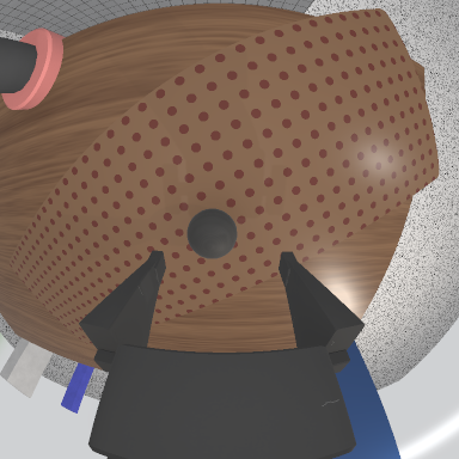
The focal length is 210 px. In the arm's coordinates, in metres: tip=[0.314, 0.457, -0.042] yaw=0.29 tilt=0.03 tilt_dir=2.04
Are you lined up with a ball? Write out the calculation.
Ball: pixel (212, 233)
Spot straight below the gripper: (222, 239)
Error right in the picture ≈ -0.007 m
Error up in the picture ≈ 0.004 m
Picture right, in the arm's axes = (cos(yaw), sin(yaw)) = (cos(0.29), sin(0.29)) = (0.958, 0.286)
Picture up, in the arm's axes = (-sin(yaw), cos(yaw)) = (-0.286, 0.958)
Move = error right × picture right + error up × picture up = -0.007 × (0.958, 0.286) + 0.004 × (-0.286, 0.958) = (-0.008, 0.002) m
New position = tip + move = (0.314, 0.457) + (-0.008, 0.002) = (0.306, 0.459) m
Distance to move = √((-0.008)² + 0.002²) = 0.008 m
Lined up (within 0.02 m)? 0.008 < 0.02, so yes
